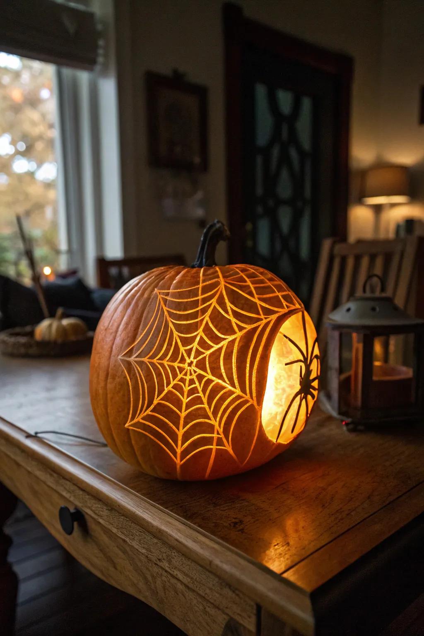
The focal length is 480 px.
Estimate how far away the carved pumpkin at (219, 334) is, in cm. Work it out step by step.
Edge pixels: (214, 221), (214, 479)
Real size ≈ 26.4 cm
Size in the image = 479 - 221 = 258 px
Depth = focal length · real size / size in the image = 480 · 26.4 / 258 = 49.1 cm
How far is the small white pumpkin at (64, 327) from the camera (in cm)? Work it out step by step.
Edge pixels: (33, 334), (87, 327)
Real size ≈ 14.1 cm
Size in the image = √((87 - 33)² + (334 - 327)²) = 54 px
Depth = focal length · real size / size in the image = 480 · 14.1 / 54 = 125.3 cm
